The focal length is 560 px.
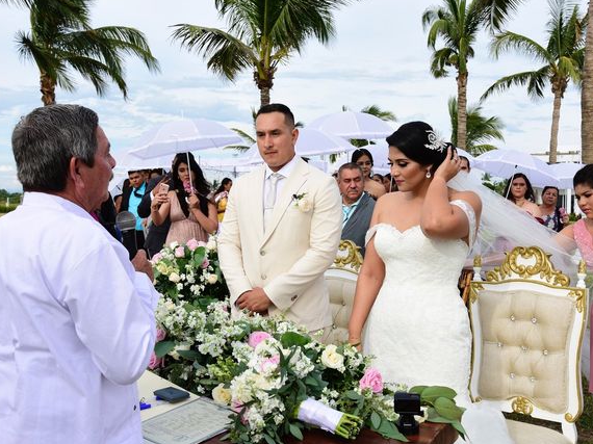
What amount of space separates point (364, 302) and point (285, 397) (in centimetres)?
155

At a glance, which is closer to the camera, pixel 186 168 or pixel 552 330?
pixel 552 330

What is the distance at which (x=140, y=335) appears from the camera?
1444 millimetres

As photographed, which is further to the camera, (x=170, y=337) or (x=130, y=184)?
(x=130, y=184)

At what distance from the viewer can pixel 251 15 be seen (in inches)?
563

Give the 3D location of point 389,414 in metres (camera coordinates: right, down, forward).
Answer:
(0.32, 0.65, 1.89)

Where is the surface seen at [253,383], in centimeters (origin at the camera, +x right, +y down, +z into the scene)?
(-14, 52, 181)

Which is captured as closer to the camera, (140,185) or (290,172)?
(290,172)

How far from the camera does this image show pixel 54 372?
149 cm

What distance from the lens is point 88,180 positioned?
1.57 meters

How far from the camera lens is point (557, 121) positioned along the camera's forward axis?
27.7 m

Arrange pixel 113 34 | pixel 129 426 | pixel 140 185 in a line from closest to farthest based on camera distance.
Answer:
pixel 129 426, pixel 140 185, pixel 113 34

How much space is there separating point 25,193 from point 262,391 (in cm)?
92

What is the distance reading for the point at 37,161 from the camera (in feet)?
5.03

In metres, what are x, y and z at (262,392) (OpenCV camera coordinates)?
(-0.11, 0.54, 1.78)

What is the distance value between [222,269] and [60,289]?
6.37 feet

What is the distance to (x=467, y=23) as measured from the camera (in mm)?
21974

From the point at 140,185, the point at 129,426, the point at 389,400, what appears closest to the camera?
the point at 129,426

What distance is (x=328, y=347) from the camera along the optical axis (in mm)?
2019

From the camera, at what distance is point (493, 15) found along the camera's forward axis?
64.5 feet

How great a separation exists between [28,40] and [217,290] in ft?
49.7

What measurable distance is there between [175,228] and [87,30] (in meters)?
15.0

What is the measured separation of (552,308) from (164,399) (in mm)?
2204
